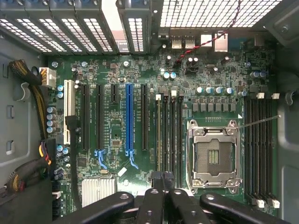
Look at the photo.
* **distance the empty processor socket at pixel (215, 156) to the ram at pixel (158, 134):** 85 mm
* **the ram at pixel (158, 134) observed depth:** 256 mm
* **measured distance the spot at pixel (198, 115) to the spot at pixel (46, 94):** 213 mm
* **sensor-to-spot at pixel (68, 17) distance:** 161 mm
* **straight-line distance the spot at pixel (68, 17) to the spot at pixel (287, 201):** 337 mm
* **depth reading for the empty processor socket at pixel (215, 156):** 256 mm
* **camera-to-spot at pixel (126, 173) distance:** 257 mm
